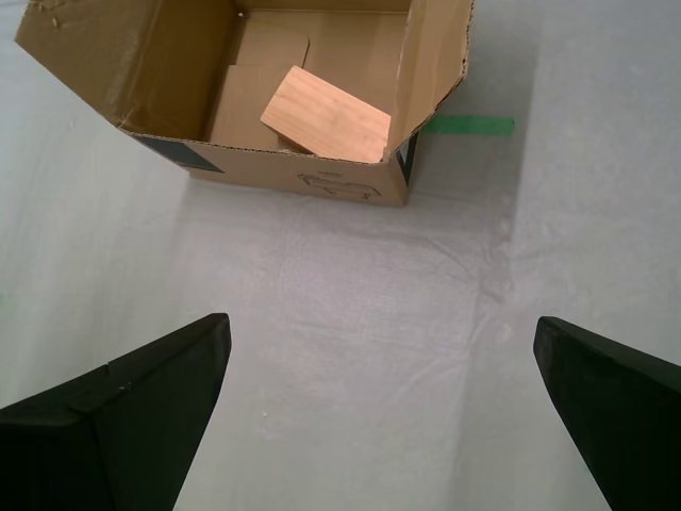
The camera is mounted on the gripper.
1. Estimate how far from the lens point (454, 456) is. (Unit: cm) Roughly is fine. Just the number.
32
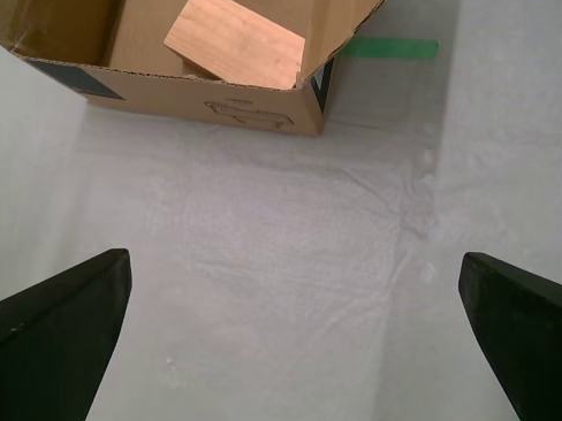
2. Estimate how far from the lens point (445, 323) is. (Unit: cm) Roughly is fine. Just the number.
33
